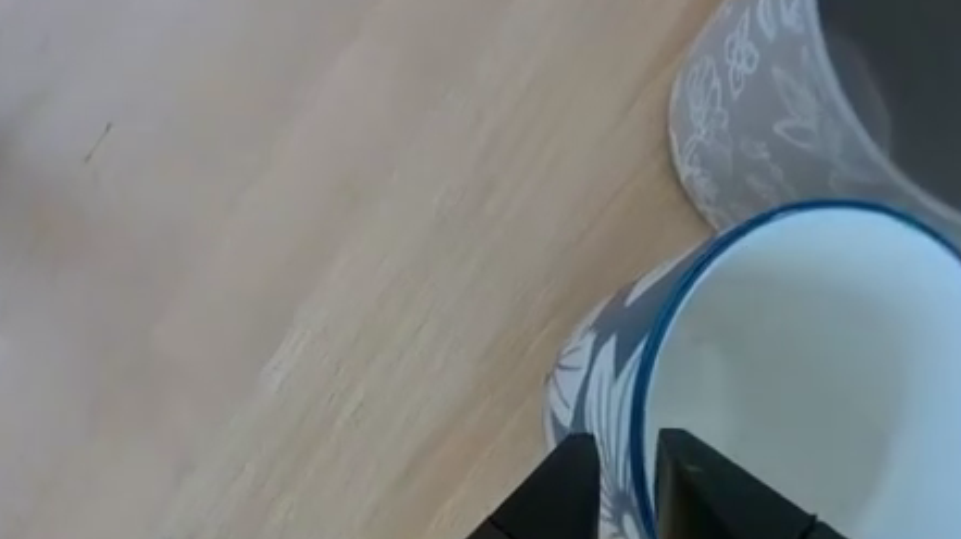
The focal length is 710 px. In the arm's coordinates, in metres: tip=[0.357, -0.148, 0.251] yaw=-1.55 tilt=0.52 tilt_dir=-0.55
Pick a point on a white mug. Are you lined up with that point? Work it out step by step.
White mug: pixel (842, 420)
Spot straight below the gripper: (468, 431)
Offset right in the image ≈ 0.075 m
Offset up in the image ≈ 0.004 m
Image right, in the arm's axes = (cos(yaw), sin(yaw)) = (cos(-1.55), sin(-1.55)) = (0.021, -1.000)
Image up, in the arm's axes = (-sin(yaw), cos(yaw)) = (1.000, 0.021)
Move = offset right * image right + offset up * image up = 0.075 * (0.021, -1.000) + 0.004 * (1.000, 0.021) = (0.006, -0.075) m
Goal = tip + move = (0.357, -0.148) + (0.006, -0.075) = (0.363, -0.223) m
Distance to move = sqrt(0.006^2 + (-0.075)^2) = 0.075 m
Lined up (within 0.02 m)? 0.075 >= 0.02, so no
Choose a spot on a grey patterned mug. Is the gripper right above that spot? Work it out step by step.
Grey patterned mug: pixel (951, 72)
Spot straight below the gripper: (468, 431)
Offset right in the image ≈ 0.139 m
Offset up in the image ≈ 0.110 m
Image right, in the arm's axes = (cos(yaw), sin(yaw)) = (cos(-1.55), sin(-1.55)) = (0.021, -1.000)
Image up, in the arm's axes = (-sin(yaw), cos(yaw)) = (1.000, 0.021)
Move = offset right * image right + offset up * image up = 0.139 * (0.021, -1.000) + 0.110 * (1.000, 0.021) = (0.113, -0.137) m
Goal = tip + move = (0.357, -0.148) + (0.113, -0.137) = (0.470, -0.285) m
Distance to move = sqrt(0.113^2 + (-0.137)^2) = 0.178 m
Lined up (within 0.02 m)? 0.178 >= 0.02, so no
